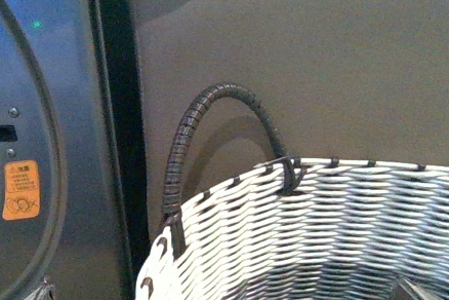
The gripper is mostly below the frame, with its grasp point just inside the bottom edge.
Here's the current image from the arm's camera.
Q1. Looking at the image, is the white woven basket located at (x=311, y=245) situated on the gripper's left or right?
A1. Right.

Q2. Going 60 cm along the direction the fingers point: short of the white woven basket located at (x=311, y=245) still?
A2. Nope.

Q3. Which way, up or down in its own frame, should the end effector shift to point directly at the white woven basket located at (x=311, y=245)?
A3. Down.

